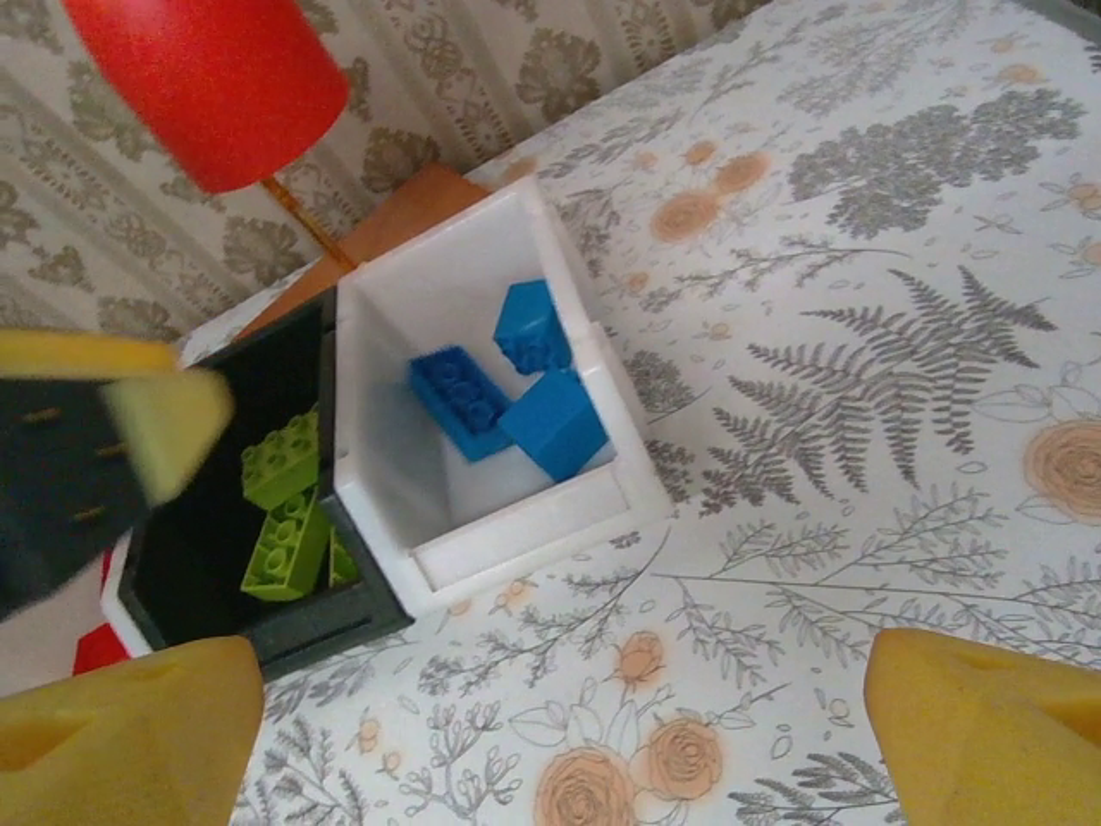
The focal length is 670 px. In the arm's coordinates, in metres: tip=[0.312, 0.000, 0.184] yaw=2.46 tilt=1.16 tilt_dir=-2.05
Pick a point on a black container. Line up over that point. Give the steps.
Black container: at (190, 554)
Spot straight below the gripper: (793, 820)
Offset right in the image ≈ -0.254 m
Offset up in the image ≈ 0.125 m
Image right, in the arm's axes = (cos(yaw), sin(yaw)) = (cos(2.46), sin(2.46)) = (-0.777, 0.630)
Image up, in the arm's axes = (-sin(yaw), cos(yaw)) = (-0.630, -0.777)
Move = offset right * image right + offset up * image up = -0.254 * (-0.777, 0.630) + 0.125 * (-0.630, -0.777) = (0.119, -0.257) m
Goal = tip + move = (0.312, 0.000) + (0.119, -0.257) = (0.431, -0.257) m
Distance to move = sqrt(0.119^2 + (-0.257)^2) = 0.283 m
Lined up to begin with (within 0.02 m)? 0.283 >= 0.02, so no
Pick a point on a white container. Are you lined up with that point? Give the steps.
White container: at (434, 554)
Spot straight below the gripper: (793, 820)
Offset right in the image ≈ -0.113 m
Offset up in the image ≈ 0.098 m
Image right, in the arm's axes = (cos(yaw), sin(yaw)) = (cos(2.46), sin(2.46)) = (-0.777, 0.630)
Image up, in the arm's axes = (-sin(yaw), cos(yaw)) = (-0.630, -0.777)
Move = offset right * image right + offset up * image up = -0.113 * (-0.777, 0.630) + 0.098 * (-0.630, -0.777) = (0.026, -0.147) m
Goal = tip + move = (0.312, 0.000) + (0.026, -0.147) = (0.338, -0.147) m
Distance to move = sqrt(0.026^2 + (-0.147)^2) = 0.149 m
Lined up (within 0.02 m)? 0.149 >= 0.02, so no
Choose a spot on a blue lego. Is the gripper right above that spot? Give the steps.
Blue lego: at (553, 422)
Spot straight below the gripper: (793, 820)
Offset right in the image ≈ -0.063 m
Offset up in the image ≈ 0.157 m
Image right, in the arm's axes = (cos(yaw), sin(yaw)) = (cos(2.46), sin(2.46)) = (-0.777, 0.630)
Image up, in the arm's axes = (-sin(yaw), cos(yaw)) = (-0.630, -0.777)
Move = offset right * image right + offset up * image up = -0.063 * (-0.777, 0.630) + 0.157 * (-0.630, -0.777) = (-0.050, -0.162) m
Goal = tip + move = (0.312, 0.000) + (-0.050, -0.162) = (0.262, -0.162) m
Distance to move = sqrt((-0.050)^2 + (-0.162)^2) = 0.170 m
Lined up (within 0.02 m)? 0.170 >= 0.02, so no
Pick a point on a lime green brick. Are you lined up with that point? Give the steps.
Lime green brick: at (288, 551)
Spot straight below the gripper: (793, 820)
Offset right in the image ≈ -0.223 m
Offset up in the image ≈ 0.135 m
Image right, in the arm's axes = (cos(yaw), sin(yaw)) = (cos(2.46), sin(2.46)) = (-0.777, 0.630)
Image up, in the arm's axes = (-sin(yaw), cos(yaw)) = (-0.630, -0.777)
Move = offset right * image right + offset up * image up = -0.223 * (-0.777, 0.630) + 0.135 * (-0.630, -0.777) = (0.088, -0.245) m
Goal = tip + move = (0.312, 0.000) + (0.088, -0.245) = (0.400, -0.245) m
Distance to move = sqrt(0.088^2 + (-0.245)^2) = 0.260 m
Lined up (within 0.02 m)? 0.260 >= 0.02, so no
